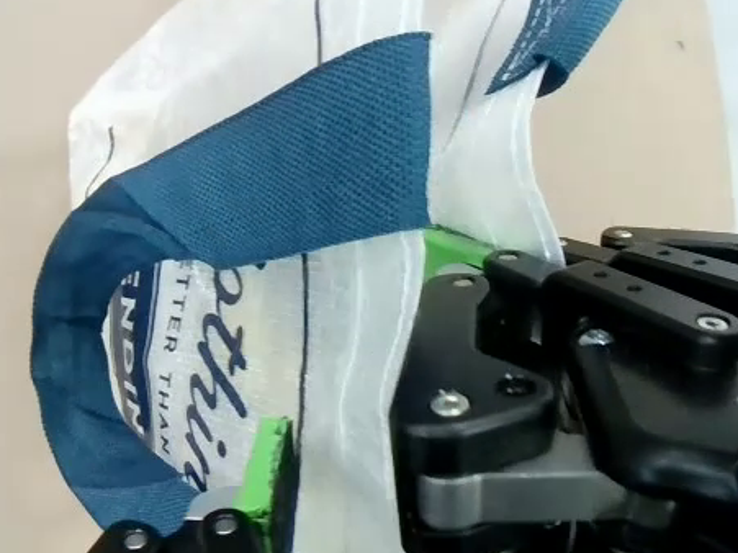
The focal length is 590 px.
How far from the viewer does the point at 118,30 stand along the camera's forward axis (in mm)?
350

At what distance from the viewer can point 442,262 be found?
14.7 centimetres

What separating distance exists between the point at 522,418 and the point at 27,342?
0.340 m

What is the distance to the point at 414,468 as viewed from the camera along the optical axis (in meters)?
0.076

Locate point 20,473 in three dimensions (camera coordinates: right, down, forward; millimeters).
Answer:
(-222, 121, 316)

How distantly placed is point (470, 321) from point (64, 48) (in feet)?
1.158

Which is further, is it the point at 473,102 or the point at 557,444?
the point at 473,102

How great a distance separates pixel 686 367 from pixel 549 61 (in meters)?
0.071

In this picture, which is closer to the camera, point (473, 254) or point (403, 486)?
point (403, 486)

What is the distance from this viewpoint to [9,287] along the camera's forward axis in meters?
0.319

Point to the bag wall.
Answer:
[352,385]

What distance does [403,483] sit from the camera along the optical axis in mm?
79

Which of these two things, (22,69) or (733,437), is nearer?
(733,437)

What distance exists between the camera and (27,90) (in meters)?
0.323

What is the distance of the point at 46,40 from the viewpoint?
328 mm

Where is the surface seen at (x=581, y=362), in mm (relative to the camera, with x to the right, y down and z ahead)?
(34, 13, 89)

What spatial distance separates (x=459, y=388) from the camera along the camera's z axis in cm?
8.2

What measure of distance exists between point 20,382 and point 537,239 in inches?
12.80
